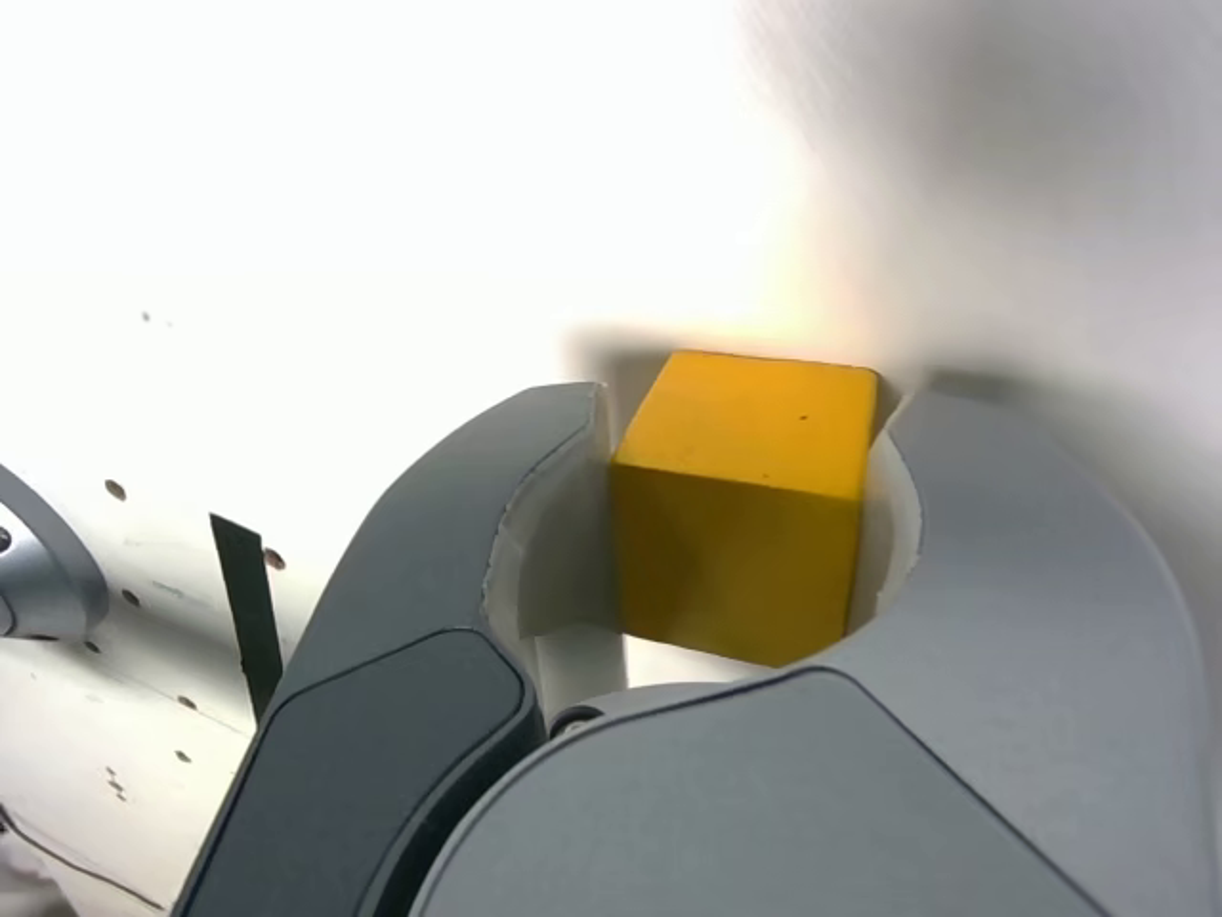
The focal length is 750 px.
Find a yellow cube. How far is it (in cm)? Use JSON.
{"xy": [743, 554], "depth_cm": 11.3}
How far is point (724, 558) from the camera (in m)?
0.114
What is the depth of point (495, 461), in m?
0.099
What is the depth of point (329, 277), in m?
0.170
